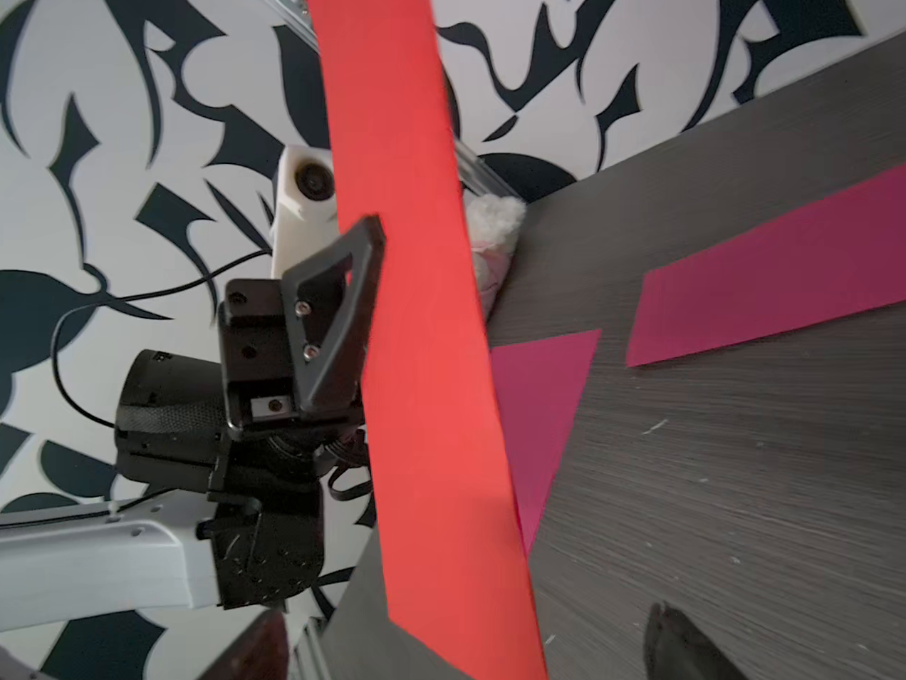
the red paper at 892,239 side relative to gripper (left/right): right
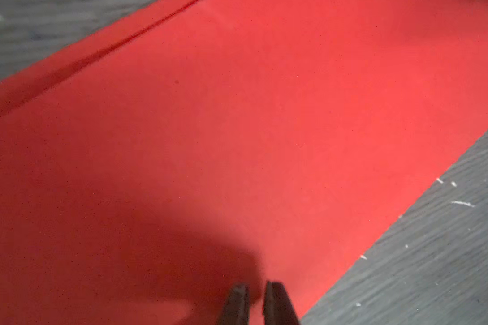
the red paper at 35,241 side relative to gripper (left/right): left
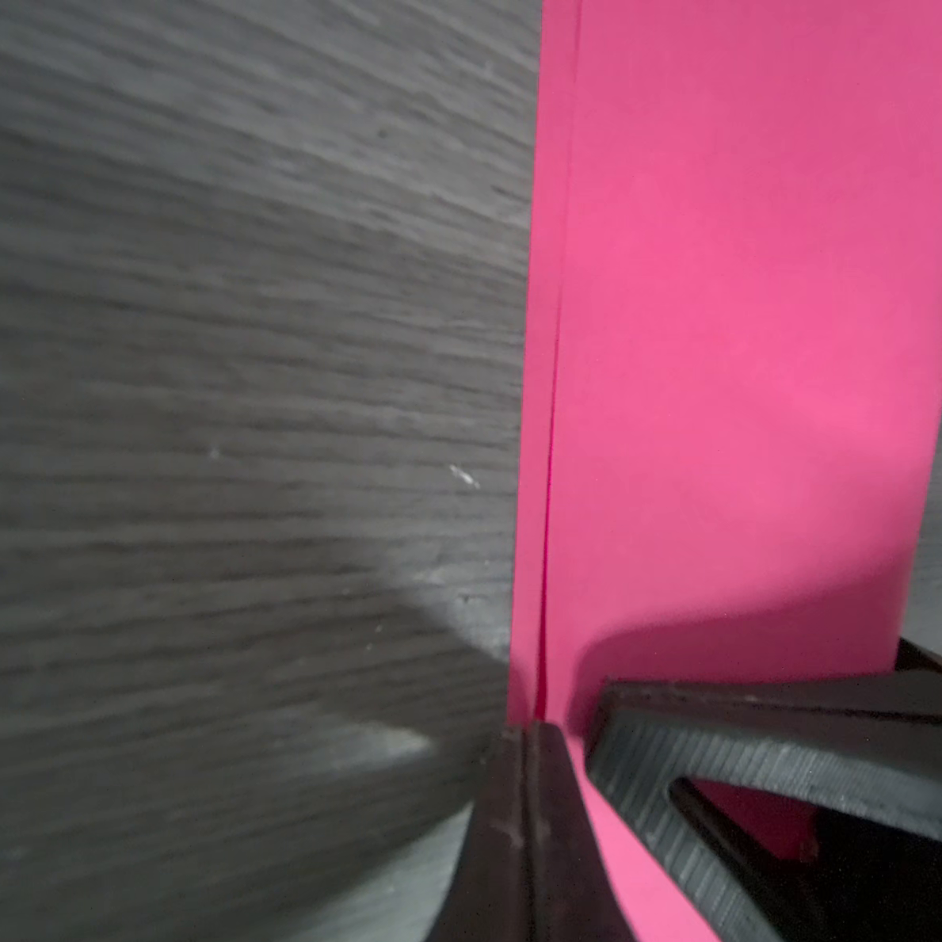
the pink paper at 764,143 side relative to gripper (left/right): right
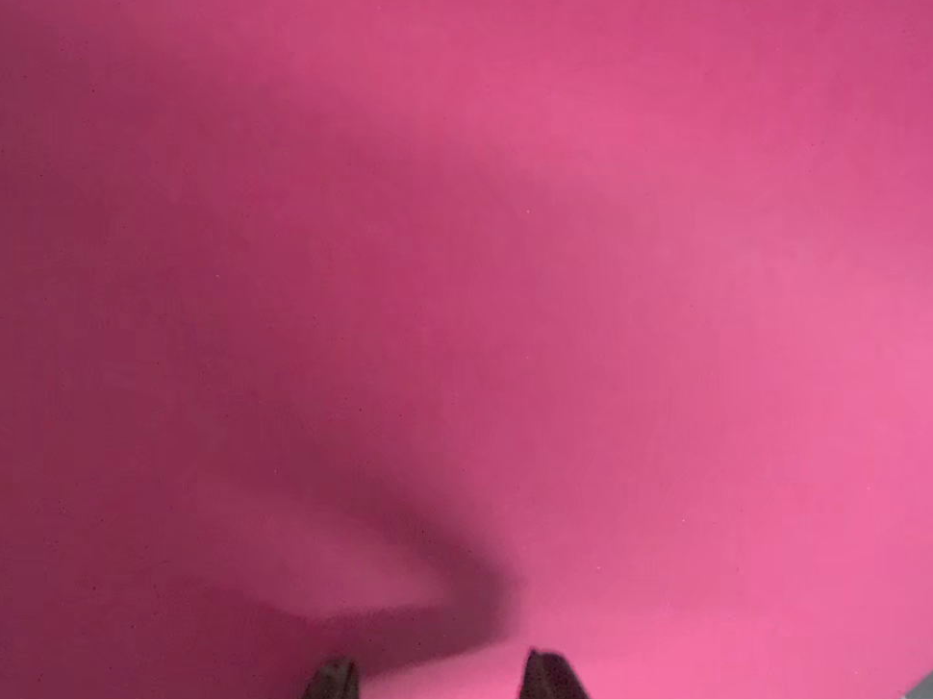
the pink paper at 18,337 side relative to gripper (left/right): left
